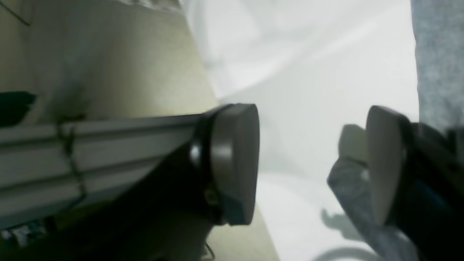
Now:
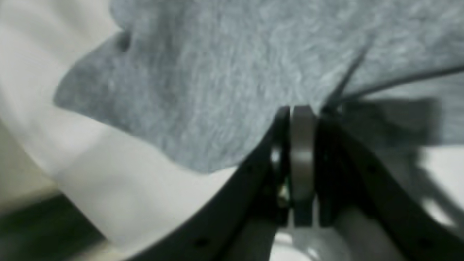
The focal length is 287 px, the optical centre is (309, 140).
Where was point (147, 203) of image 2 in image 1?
[268, 143]
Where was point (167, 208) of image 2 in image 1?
[281, 151]
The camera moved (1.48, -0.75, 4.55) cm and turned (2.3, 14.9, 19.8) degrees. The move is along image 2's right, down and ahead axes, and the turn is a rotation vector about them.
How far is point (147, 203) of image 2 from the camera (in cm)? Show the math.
Same point in image 1: (268, 143)
Lens distortion: small
Without the rotation = (268, 143) rotated by (-2.3, -14.9, -19.8) degrees = (194, 183)
Disparity in x = 194 - 147 = 47 px
Pixels from centre = 194 - 309 = -115 px
Depth = (focal length · move right - pixels from centre · move ahead) / disparity = (287 · 1.48 - (-115) · 4.55) / 47 = (424.76 - (-523.25)) / 47 = 948.01 / 47 = 20.2 cm
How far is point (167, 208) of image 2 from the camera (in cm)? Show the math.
Same point in image 1: (281, 151)
Lens distortion: small
Without the rotation = (281, 151) rotated by (-2.3, -14.9, -19.8) degrees = (211, 186)
Disparity in x = 211 - 167 = 44 px
Pixels from centre = 211 - 309 = -98 px
Depth = (focal length · move right - pixels from centre · move ahead) / disparity = (287 · 1.48 - (-98) · 4.55) / 44 = (424.76 - (-445.9)) / 44 = 870.66 / 44 = 19.8 cm
